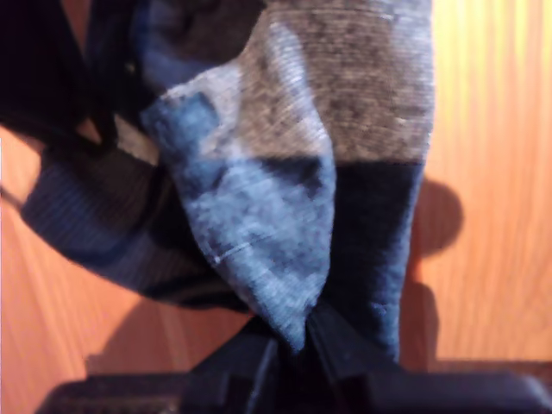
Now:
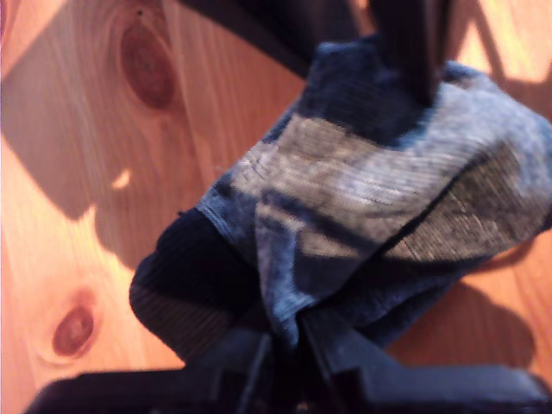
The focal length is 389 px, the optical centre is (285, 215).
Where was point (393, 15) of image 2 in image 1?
moved
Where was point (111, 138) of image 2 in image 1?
out of view
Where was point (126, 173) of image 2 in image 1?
out of view
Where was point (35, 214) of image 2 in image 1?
out of view
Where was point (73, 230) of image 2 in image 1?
out of view
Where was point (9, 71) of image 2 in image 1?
out of view
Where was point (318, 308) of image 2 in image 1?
on the gripper
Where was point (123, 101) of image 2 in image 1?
out of view
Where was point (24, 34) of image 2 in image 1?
out of view
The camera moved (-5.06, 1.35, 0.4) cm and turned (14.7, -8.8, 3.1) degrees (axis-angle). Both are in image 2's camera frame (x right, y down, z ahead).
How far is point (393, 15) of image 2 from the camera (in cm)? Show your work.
In image 1: it moved, so can't triangulate
Estimated depth ≈ 6.9 cm
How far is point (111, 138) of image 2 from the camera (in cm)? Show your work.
In image 1: out of view, so can't triangulate
Estimated depth ≈ 15.5 cm
